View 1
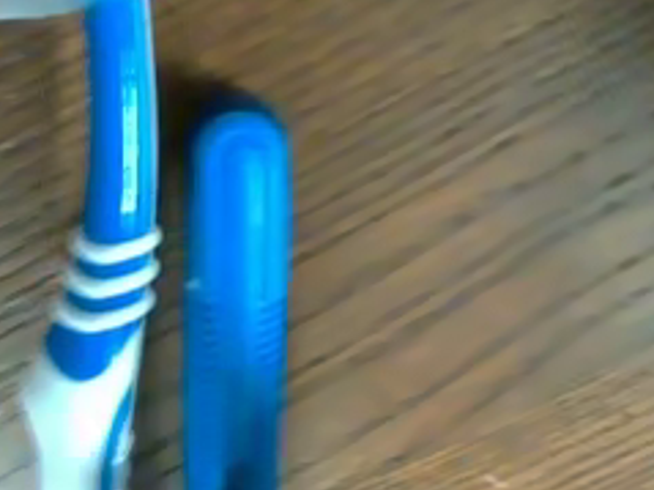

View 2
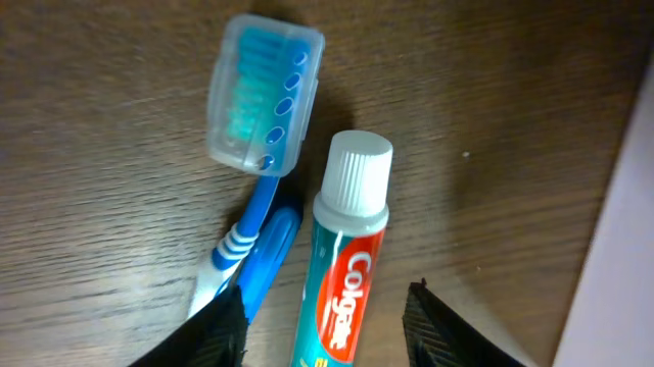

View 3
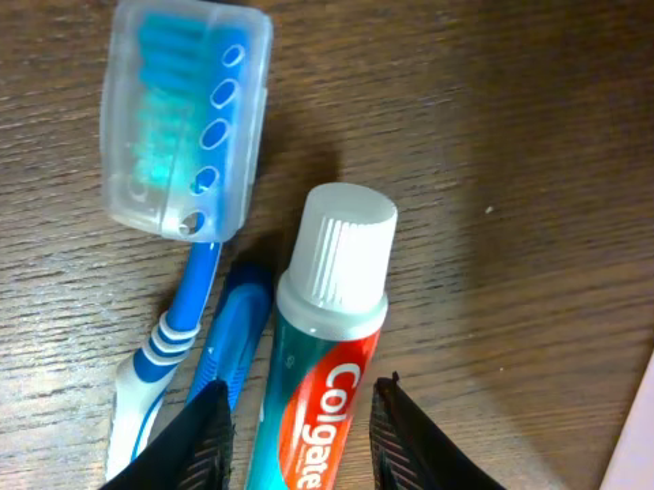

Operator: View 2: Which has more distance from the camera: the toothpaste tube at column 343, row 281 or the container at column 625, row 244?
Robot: the container
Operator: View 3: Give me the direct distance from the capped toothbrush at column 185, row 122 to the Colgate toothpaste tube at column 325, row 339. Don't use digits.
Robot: four centimetres
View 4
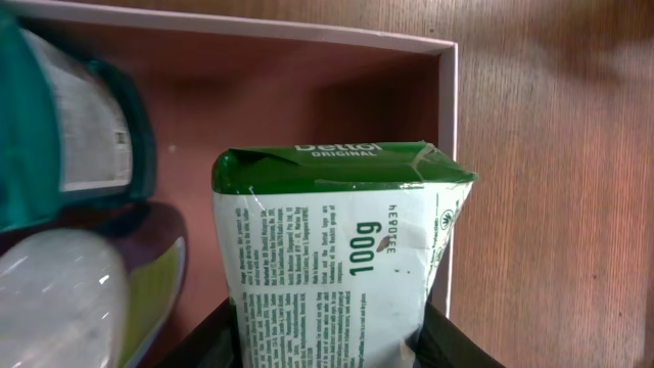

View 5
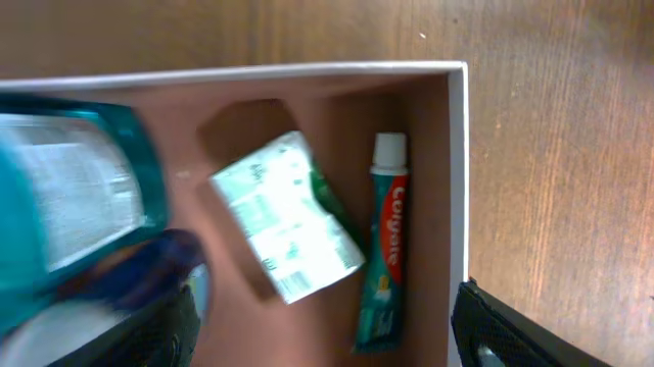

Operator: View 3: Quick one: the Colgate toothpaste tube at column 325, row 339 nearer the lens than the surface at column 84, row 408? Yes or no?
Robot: yes
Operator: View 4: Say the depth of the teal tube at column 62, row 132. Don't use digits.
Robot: eleven centimetres
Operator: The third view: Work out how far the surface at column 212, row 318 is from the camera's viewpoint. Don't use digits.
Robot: ten centimetres
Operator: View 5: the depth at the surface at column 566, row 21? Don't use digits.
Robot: nineteen centimetres
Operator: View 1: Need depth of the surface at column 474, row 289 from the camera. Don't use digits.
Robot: eleven centimetres
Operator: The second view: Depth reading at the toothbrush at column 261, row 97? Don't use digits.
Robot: eight centimetres
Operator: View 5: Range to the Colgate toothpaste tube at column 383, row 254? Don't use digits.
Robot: nineteen centimetres
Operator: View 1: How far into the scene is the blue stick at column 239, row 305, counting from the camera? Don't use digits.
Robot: ten centimetres
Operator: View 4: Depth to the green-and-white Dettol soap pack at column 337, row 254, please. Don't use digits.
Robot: six centimetres
